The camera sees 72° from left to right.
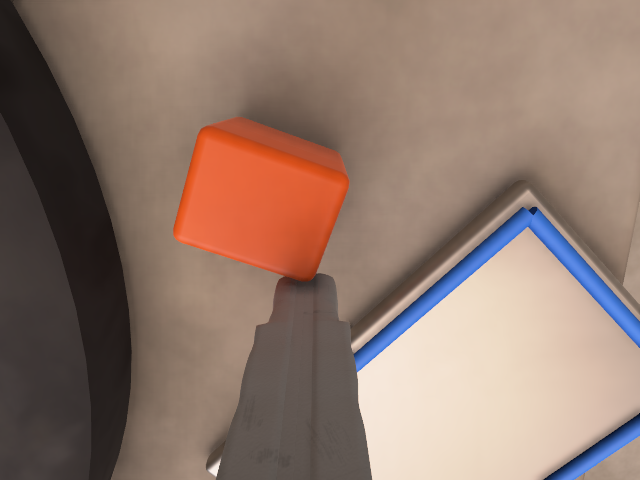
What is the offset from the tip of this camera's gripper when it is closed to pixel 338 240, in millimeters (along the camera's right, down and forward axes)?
(14, -21, 38)

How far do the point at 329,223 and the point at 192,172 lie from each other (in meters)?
0.046

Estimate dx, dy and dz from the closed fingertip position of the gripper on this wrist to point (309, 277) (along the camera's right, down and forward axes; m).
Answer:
(0.001, -0.008, -0.020)

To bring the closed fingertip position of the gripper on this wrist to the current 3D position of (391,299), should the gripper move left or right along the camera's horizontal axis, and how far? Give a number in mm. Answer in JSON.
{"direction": "right", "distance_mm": 39}

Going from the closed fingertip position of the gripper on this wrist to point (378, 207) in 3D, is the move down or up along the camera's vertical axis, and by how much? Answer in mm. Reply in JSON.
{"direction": "up", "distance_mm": 36}

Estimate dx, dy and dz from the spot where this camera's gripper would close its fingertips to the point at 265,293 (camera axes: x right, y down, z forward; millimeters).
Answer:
(-22, 5, 47)

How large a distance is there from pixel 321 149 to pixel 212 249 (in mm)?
62

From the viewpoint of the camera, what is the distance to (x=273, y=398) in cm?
9.6

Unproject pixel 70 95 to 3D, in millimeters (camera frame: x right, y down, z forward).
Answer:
(-105, -61, 184)

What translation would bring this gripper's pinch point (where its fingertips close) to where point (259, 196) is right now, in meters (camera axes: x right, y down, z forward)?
(-0.014, -0.034, -0.030)

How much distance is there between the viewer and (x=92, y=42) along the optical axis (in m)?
0.178

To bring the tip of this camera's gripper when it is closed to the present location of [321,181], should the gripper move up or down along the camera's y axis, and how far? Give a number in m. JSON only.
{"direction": "up", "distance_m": 0.039}

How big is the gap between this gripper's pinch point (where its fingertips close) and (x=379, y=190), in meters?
0.062

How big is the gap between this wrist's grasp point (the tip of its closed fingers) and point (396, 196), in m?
0.065

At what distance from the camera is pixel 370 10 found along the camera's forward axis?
174 mm

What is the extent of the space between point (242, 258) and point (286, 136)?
0.057 m

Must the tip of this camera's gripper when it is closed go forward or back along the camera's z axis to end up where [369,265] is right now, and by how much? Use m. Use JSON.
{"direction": "forward", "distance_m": 0.043}

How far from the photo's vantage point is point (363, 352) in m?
0.206

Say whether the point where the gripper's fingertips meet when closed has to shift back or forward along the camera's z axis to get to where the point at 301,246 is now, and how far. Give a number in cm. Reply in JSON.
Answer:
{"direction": "back", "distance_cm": 2.4}

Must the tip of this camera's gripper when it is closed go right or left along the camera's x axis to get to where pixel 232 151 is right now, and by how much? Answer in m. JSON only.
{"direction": "left", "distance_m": 0.022}
